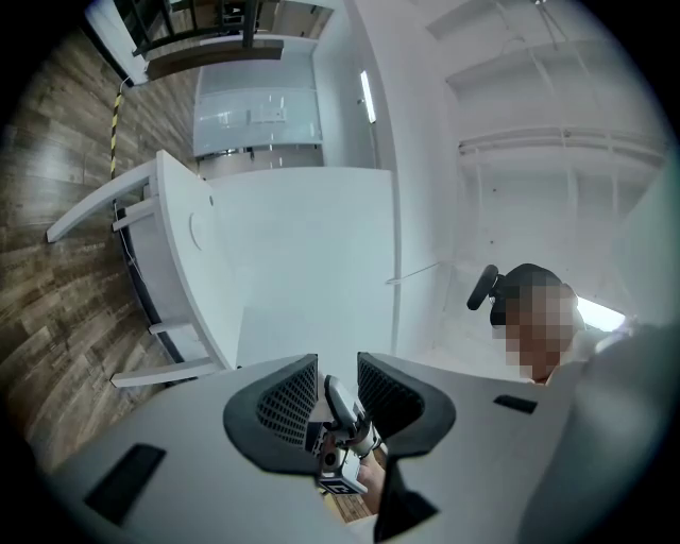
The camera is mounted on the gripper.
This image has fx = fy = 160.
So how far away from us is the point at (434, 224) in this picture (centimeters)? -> Approximately 170.0 cm
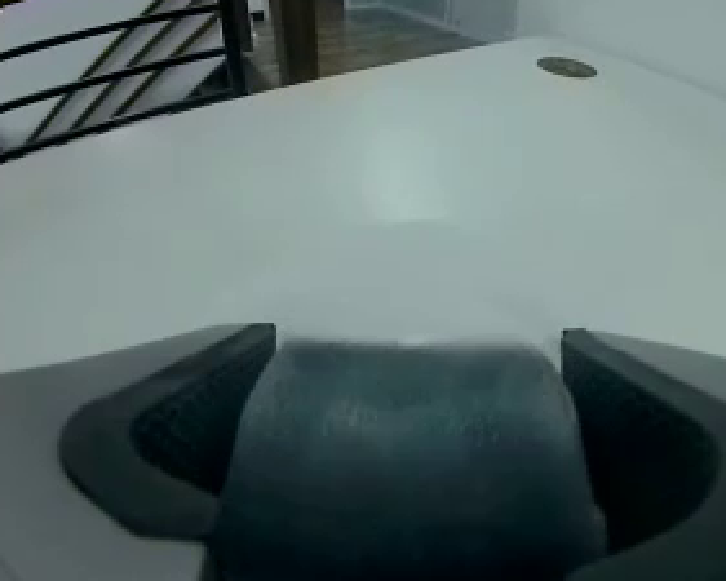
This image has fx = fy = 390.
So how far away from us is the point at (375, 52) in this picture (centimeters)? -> Approximately 282.7 cm
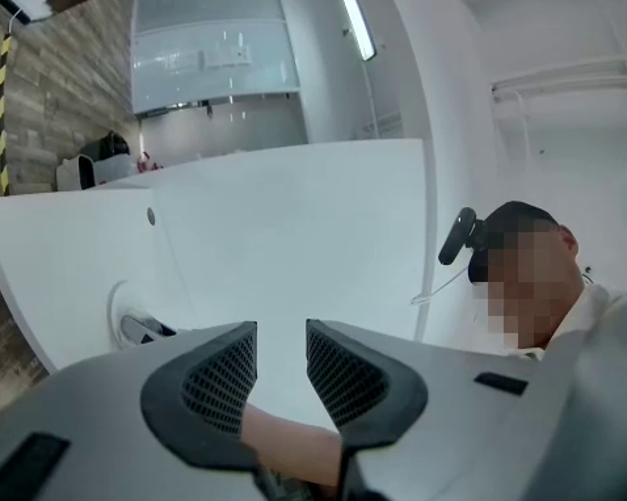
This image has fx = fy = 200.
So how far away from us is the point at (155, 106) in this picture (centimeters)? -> Approximately 179.4 cm
